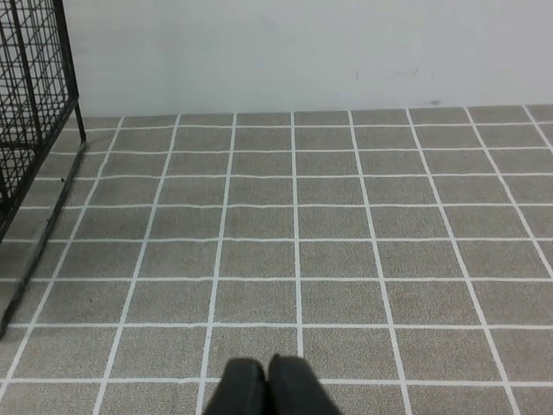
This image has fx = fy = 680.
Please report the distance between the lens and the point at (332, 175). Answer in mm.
504 mm.
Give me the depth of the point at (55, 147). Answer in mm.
547 mm.
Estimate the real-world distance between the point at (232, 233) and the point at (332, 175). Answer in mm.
103 mm.
